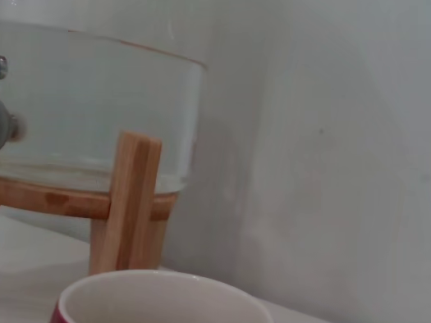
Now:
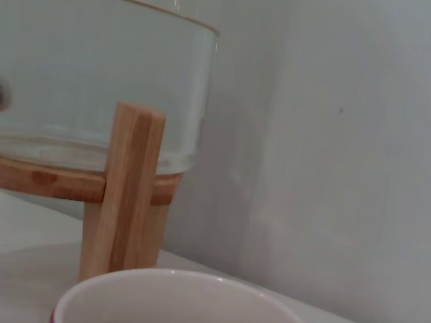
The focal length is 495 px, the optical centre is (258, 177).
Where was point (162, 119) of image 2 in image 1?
[159, 144]
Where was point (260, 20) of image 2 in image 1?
[246, 51]
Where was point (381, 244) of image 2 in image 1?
[362, 253]
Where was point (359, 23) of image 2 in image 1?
[334, 52]
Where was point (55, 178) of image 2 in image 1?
[66, 198]
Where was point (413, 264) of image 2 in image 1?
[392, 270]
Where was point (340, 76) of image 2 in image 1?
[319, 100]
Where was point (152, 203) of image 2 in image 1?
[151, 219]
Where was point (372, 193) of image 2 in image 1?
[352, 206]
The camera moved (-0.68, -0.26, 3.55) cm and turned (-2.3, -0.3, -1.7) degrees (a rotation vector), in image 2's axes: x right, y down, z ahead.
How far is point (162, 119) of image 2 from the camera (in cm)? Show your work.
Match in image 1: (159, 144)
Lens distortion: small
With the camera's turn undone = (159, 144) rotated by (2.3, 0.3, 1.7) degrees = (163, 121)
Shift in y = 121 - 119 = 2 px, too small to triangulate
Estimated depth: about 22.7 cm
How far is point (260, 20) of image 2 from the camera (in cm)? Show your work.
Match in image 1: (246, 51)
Lens distortion: small
With the camera's turn undone = (246, 51) rotated by (2.3, 0.3, 1.7) degrees = (253, 29)
Shift in y = 29 - 20 = 9 px, too small to triangulate
Estimated depth: about 40.8 cm
